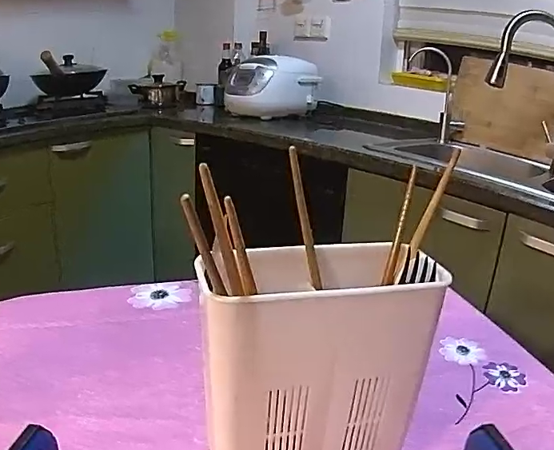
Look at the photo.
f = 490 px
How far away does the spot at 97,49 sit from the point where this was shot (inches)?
80.7 inches
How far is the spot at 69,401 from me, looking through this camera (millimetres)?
376 millimetres
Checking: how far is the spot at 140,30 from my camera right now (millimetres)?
2183 millimetres
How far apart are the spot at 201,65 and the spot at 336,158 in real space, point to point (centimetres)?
127.1 centimetres
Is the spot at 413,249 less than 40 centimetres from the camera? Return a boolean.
True
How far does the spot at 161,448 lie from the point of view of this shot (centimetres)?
33.7 centimetres
